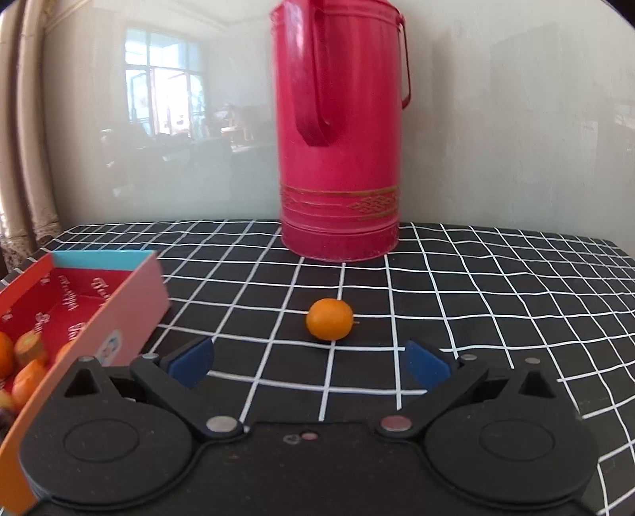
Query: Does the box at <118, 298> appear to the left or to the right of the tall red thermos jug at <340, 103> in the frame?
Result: Left.
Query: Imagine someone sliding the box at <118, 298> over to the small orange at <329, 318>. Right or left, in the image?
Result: Right.
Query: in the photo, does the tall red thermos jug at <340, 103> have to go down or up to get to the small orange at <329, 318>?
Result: Down.
